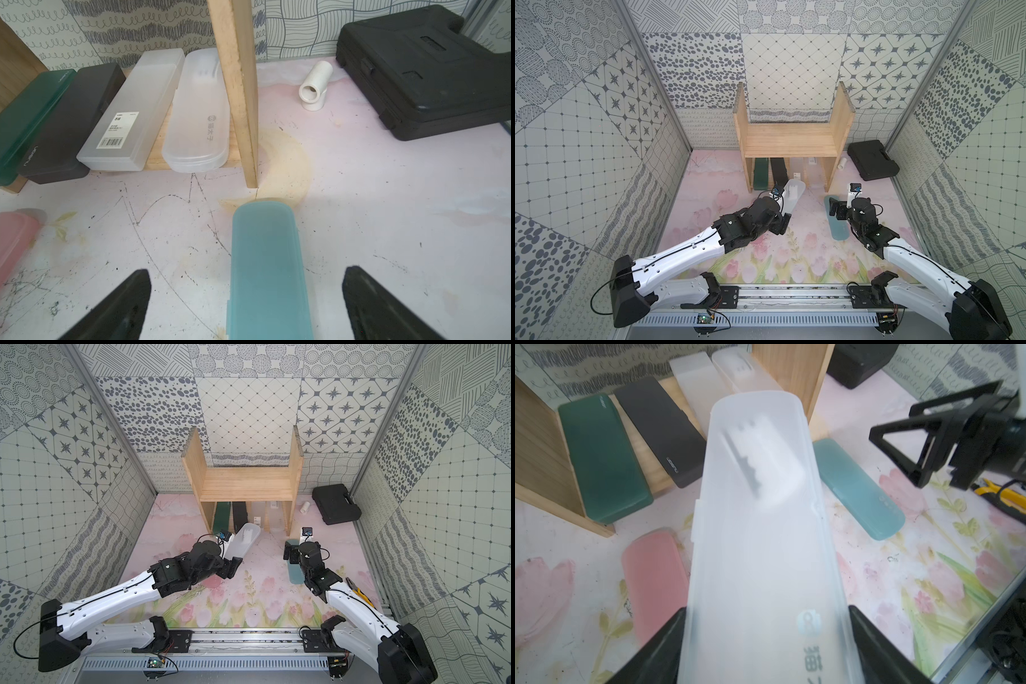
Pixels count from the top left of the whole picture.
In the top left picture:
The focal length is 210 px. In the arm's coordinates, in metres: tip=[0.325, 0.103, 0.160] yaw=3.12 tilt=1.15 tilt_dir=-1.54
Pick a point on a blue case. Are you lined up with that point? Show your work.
Blue case: pixel (266, 268)
Spot straight below the gripper: (261, 311)
Error right in the image ~ 0.007 m
Error up in the image ~ 0.035 m
Image right, in the arm's axes = (cos(yaw), sin(yaw)) = (cos(3.12), sin(3.12)) = (-1.000, 0.022)
Image up, in the arm's axes = (-sin(yaw), cos(yaw)) = (-0.022, -1.000)
Move = error right * image right + error up * image up = 0.007 * (-1.000, 0.022) + 0.035 * (-0.022, -1.000) = (-0.008, -0.035) m
Target = tip + move = (0.325, 0.103) + (-0.008, -0.035) = (0.317, 0.068) m
Length of the move = sqrt((-0.008)**2 + (-0.035)**2) = 0.036 m
Lined up (within 0.02 m)? 0.036 >= 0.02, so no
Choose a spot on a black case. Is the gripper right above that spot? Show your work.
Black case: pixel (73, 124)
Spot straight below the gripper: (261, 311)
Error right in the image ~ -0.229 m
Error up in the image ~ 0.179 m
Image right, in the arm's axes = (cos(yaw), sin(yaw)) = (cos(3.12), sin(3.12)) = (-1.000, 0.022)
Image up, in the arm's axes = (-sin(yaw), cos(yaw)) = (-0.022, -1.000)
Move = error right * image right + error up * image up = -0.229 * (-1.000, 0.022) + 0.179 * (-0.022, -1.000) = (0.225, -0.184) m
Target = tip + move = (0.325, 0.103) + (0.225, -0.184) = (0.550, -0.081) m
Length of the move = sqrt(0.225**2 + (-0.184)**2) = 0.291 m
Lined up (within 0.02 m)? 0.291 >= 0.02, so no
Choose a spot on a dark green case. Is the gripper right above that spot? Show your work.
Dark green case: pixel (13, 130)
Spot straight below the gripper: (261, 311)
Error right in the image ~ -0.317 m
Error up in the image ~ 0.179 m
Image right, in the arm's axes = (cos(yaw), sin(yaw)) = (cos(3.12), sin(3.12)) = (-1.000, 0.022)
Image up, in the arm's axes = (-sin(yaw), cos(yaw)) = (-0.022, -1.000)
Move = error right * image right + error up * image up = -0.317 * (-1.000, 0.022) + 0.179 * (-0.022, -1.000) = (0.313, -0.186) m
Target = tip + move = (0.325, 0.103) + (0.313, -0.186) = (0.638, -0.083) m
Length of the move = sqrt(0.313**2 + (-0.186)**2) = 0.364 m
Lined up (within 0.02 m)? 0.364 >= 0.02, so no
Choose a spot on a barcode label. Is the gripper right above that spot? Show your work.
Barcode label: pixel (131, 114)
Spot straight below the gripper: (261, 311)
Error right in the image ~ -0.153 m
Error up in the image ~ 0.187 m
Image right, in the arm's axes = (cos(yaw), sin(yaw)) = (cos(3.12), sin(3.12)) = (-1.000, 0.022)
Image up, in the arm's axes = (-sin(yaw), cos(yaw)) = (-0.022, -1.000)
Move = error right * image right + error up * image up = -0.153 * (-1.000, 0.022) + 0.187 * (-0.022, -1.000) = (0.149, -0.190) m
Target = tip + move = (0.325, 0.103) + (0.149, -0.190) = (0.474, -0.087) m
Length of the move = sqrt(0.149**2 + (-0.190)**2) = 0.241 m
Lined up (within 0.02 m)? 0.241 >= 0.02, so no
